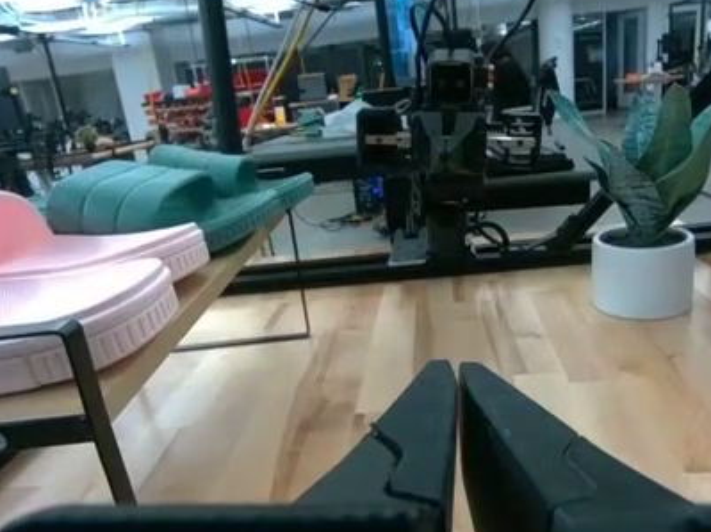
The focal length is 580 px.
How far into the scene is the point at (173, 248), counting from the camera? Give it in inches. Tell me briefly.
12.5 inches, roughly.
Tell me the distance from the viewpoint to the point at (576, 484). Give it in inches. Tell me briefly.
Around 2.3 inches.
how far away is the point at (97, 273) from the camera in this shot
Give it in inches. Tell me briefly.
About 11.2 inches.
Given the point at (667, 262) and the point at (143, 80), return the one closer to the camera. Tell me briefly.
The point at (667, 262) is nearer.
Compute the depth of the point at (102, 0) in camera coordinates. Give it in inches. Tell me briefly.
130.8 inches from the camera.
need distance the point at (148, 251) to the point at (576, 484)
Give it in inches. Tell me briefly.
About 11.0 inches.
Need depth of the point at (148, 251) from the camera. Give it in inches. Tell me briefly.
12.0 inches or so.
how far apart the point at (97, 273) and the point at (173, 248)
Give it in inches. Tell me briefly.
It's about 1.8 inches.
